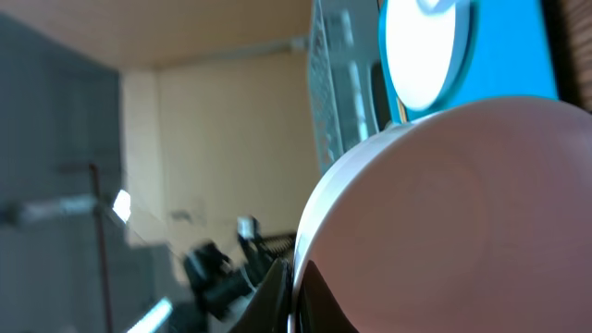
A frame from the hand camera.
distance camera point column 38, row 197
~2.81 meters
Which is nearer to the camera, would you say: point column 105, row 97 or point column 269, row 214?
point column 269, row 214
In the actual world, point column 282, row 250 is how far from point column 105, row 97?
~3.38 meters
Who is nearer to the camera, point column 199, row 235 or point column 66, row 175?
point column 199, row 235
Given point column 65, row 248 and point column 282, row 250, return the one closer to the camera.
point column 282, row 250
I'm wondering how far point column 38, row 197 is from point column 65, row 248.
~0.59 meters
